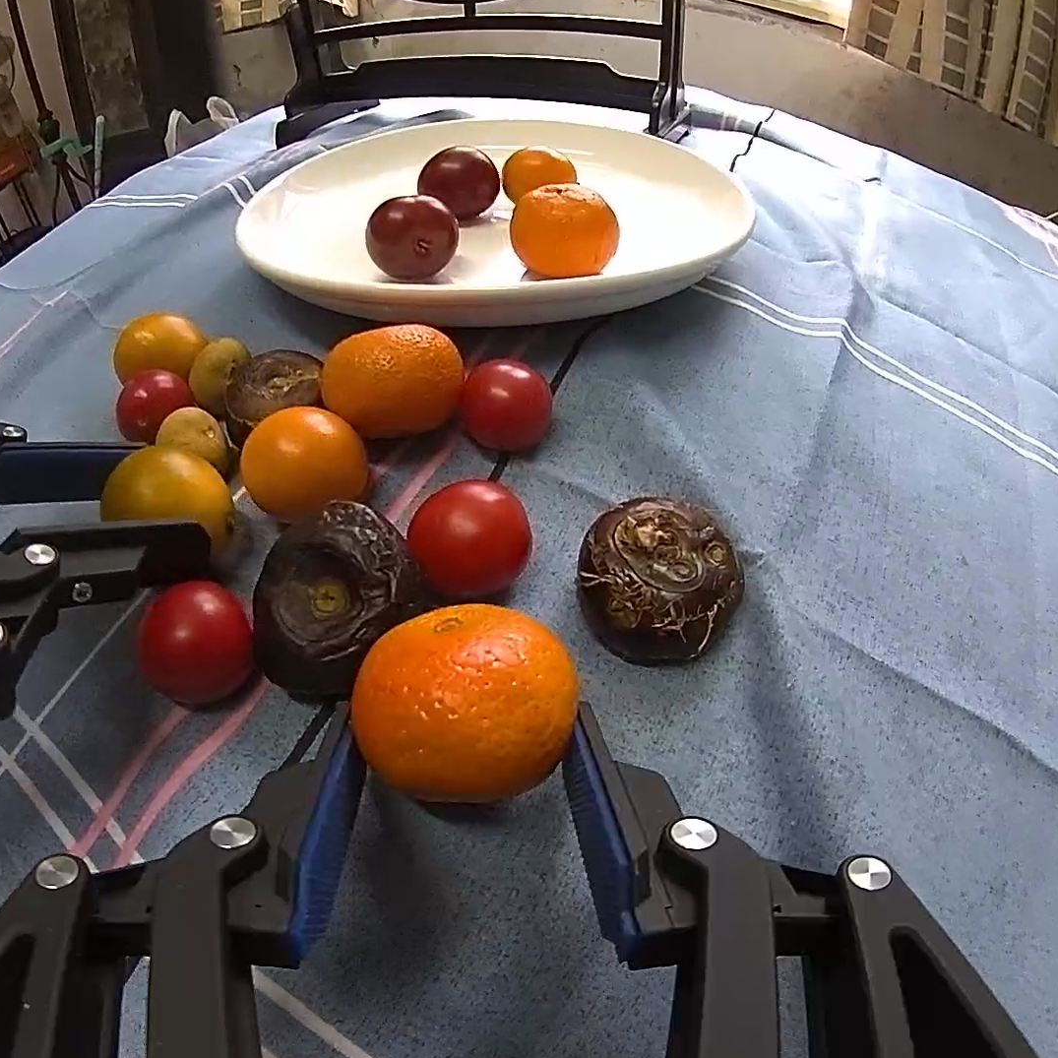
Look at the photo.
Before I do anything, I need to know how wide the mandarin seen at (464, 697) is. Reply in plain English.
Measured across, the mandarin seen at (464, 697) comes to 1.6 in.

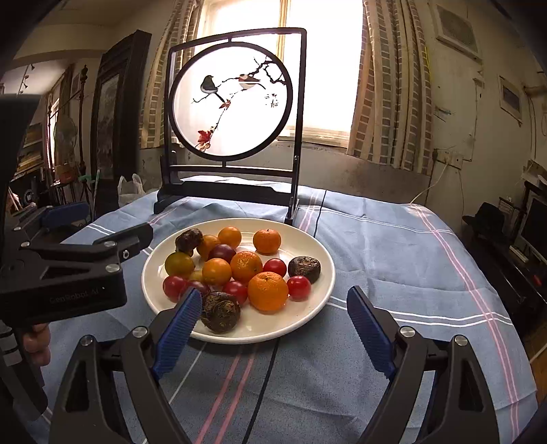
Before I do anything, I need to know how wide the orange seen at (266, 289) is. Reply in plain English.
Measured across, the orange seen at (266, 289) comes to 1.7 in.

